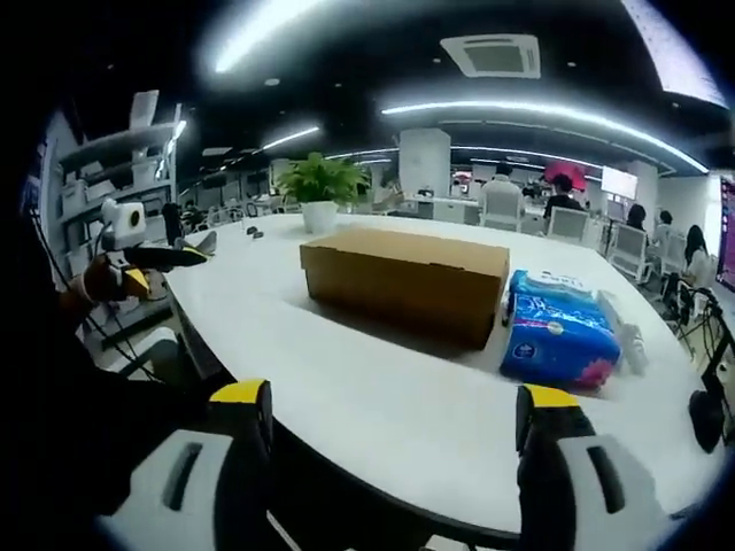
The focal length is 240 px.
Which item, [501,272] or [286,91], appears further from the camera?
[286,91]

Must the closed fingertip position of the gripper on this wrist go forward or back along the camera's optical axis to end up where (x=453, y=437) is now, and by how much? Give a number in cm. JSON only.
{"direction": "forward", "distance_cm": 2.7}

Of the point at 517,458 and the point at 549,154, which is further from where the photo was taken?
the point at 549,154

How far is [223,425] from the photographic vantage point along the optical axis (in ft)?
0.20

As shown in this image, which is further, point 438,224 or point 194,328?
point 438,224

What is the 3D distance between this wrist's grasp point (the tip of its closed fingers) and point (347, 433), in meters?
0.09

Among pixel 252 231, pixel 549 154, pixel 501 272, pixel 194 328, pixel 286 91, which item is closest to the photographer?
pixel 501 272

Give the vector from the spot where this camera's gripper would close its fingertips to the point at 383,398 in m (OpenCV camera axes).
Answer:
(-0.014, 0.052, 0.070)

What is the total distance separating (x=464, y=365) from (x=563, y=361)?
0.11 meters

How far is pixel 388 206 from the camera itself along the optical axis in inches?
132.07

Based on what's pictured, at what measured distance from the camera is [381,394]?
20.3cm

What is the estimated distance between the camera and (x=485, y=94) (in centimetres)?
255.0

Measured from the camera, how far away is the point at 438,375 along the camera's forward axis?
22.4cm

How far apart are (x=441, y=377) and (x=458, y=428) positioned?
65mm

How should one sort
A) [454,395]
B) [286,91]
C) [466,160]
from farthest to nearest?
[466,160] → [286,91] → [454,395]

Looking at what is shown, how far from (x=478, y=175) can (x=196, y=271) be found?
5143 mm

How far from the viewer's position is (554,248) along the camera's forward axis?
2.485 feet

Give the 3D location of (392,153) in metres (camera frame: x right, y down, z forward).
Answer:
(0.135, -2.741, 4.727)

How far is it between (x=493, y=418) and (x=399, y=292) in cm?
18.3

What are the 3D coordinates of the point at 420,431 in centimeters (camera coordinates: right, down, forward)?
(2.8, 12.1, 16.4)

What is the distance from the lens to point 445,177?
452.1 centimetres

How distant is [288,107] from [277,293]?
4.12 meters

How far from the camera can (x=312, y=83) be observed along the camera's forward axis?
2436 millimetres

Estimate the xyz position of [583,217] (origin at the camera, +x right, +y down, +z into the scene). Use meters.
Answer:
(1.968, -0.618, 1.741)

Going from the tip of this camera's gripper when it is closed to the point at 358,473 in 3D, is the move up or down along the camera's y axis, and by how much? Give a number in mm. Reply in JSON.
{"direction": "down", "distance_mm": 81}

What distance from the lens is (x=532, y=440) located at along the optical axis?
0.06m

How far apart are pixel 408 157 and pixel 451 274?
4.95 meters
